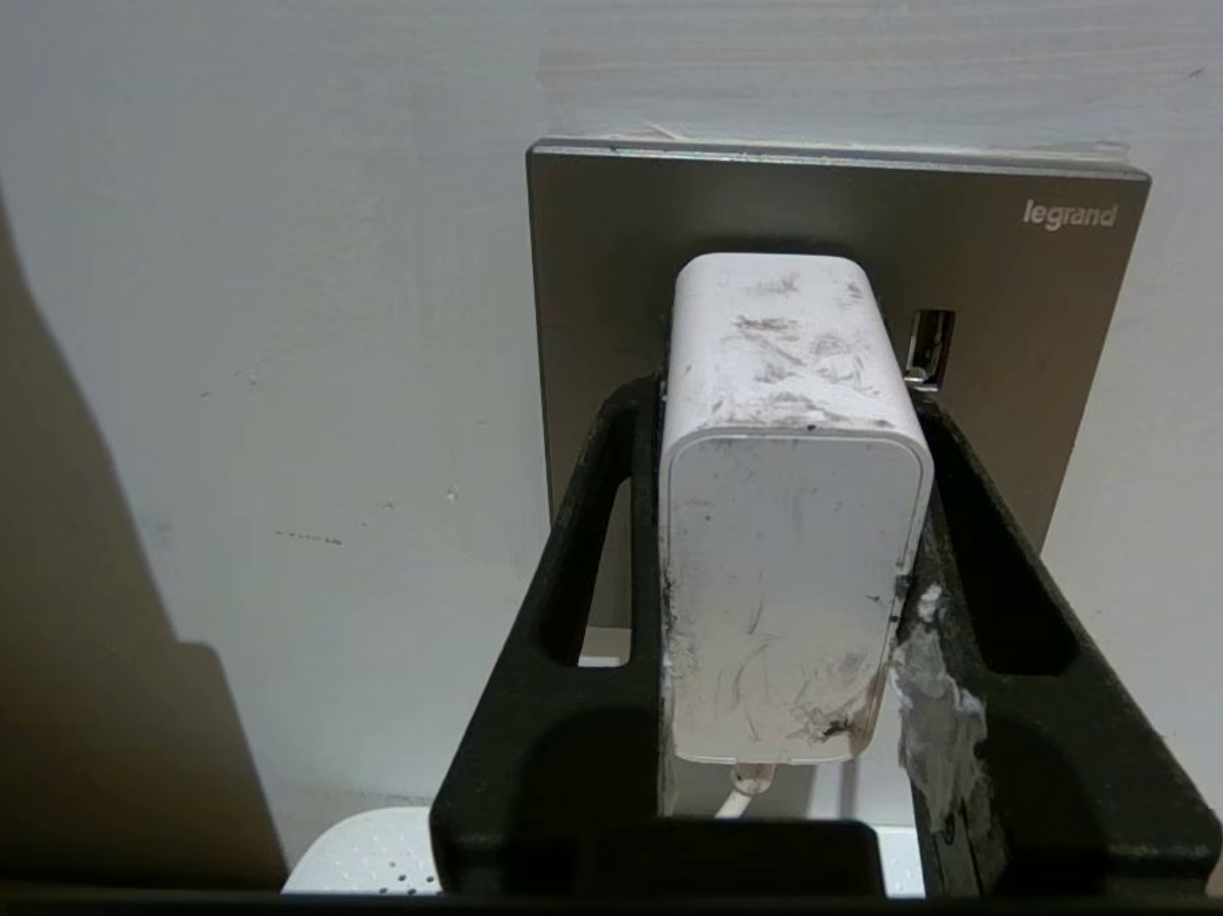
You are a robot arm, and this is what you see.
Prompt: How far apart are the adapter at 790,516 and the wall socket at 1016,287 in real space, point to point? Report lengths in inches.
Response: 2.4 inches

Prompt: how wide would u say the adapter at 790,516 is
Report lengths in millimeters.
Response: 30 millimeters

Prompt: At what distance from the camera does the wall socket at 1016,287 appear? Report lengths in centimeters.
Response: 13.2 centimeters

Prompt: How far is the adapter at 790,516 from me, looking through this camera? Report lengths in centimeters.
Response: 9.7 centimeters

